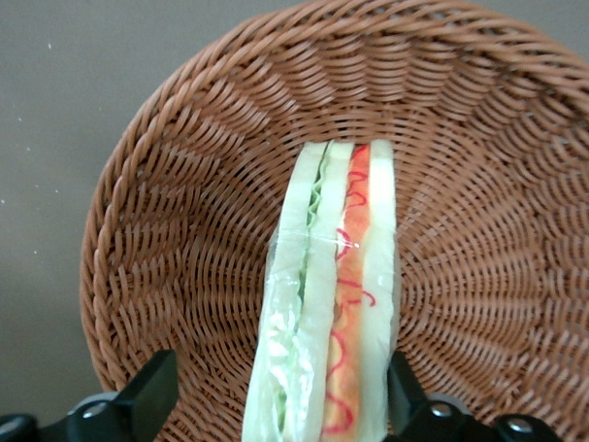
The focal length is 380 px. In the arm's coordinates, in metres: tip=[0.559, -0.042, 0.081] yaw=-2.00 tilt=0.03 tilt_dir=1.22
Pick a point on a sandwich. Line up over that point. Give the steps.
Sandwich: pixel (334, 321)
Where the gripper would land: (283, 358)
Gap right in the picture ≈ 0.022 m
Gap up in the picture ≈ 0.022 m
Picture right, in the arm's axes = (cos(yaw), sin(yaw)) = (cos(-2.00), sin(-2.00)) = (-0.416, -0.909)
Picture up, in the arm's axes = (-sin(yaw), cos(yaw)) = (0.909, -0.416)
Move = gap right · picture right + gap up · picture up = 0.022 · (-0.416, -0.909) + 0.022 · (0.909, -0.416) = (0.011, -0.029) m
New position = tip + move = (0.559, -0.042) + (0.011, -0.029) = (0.570, -0.071) m
Distance to move = √(0.011² + (-0.029)²) = 0.031 m
Lined up before the move (within 0.02 m)? 0.031 ≥ 0.02, so no
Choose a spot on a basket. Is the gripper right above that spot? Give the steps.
Basket: pixel (172, 244)
Where the gripper would land: (283, 358)
Gap right in the picture ≈ -0.070 m
Gap up in the picture ≈ 0.040 m
Picture right, in the arm's axes = (cos(yaw), sin(yaw)) = (cos(-2.00), sin(-2.00)) = (-0.416, -0.909)
Picture up, in the arm's axes = (-sin(yaw), cos(yaw)) = (0.909, -0.416)
Move = gap right · picture right + gap up · picture up = -0.070 · (-0.416, -0.909) + 0.040 · (0.909, -0.416) = (0.065, 0.047) m
New position = tip + move = (0.559, -0.042) + (0.065, 0.047) = (0.624, 0.005) m
Distance to move = √(0.065² + 0.047²) = 0.080 m
Lined up (within 0.02 m)? 0.080 ≥ 0.02, so no
